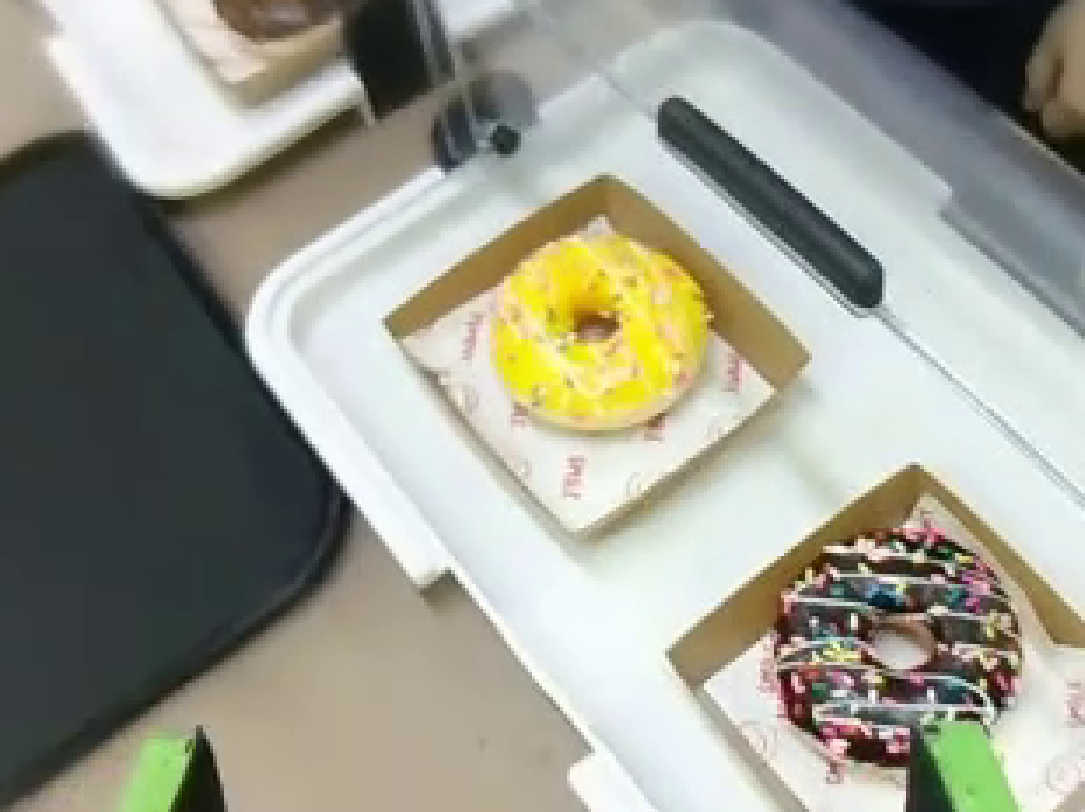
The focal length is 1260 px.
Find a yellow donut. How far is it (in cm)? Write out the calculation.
Location: (600, 323)
Edges: (494, 307), (701, 359)
Size in the image = √((701 - 494)² + (359 - 307)²) = 213 px
True size ≈ 9.3 cm
Depth = focal length × true size / size in the image = 1260 × 9.3 / 213 = 55.0 cm
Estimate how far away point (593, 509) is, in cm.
52.6
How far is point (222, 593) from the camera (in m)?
0.52
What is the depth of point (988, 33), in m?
0.76
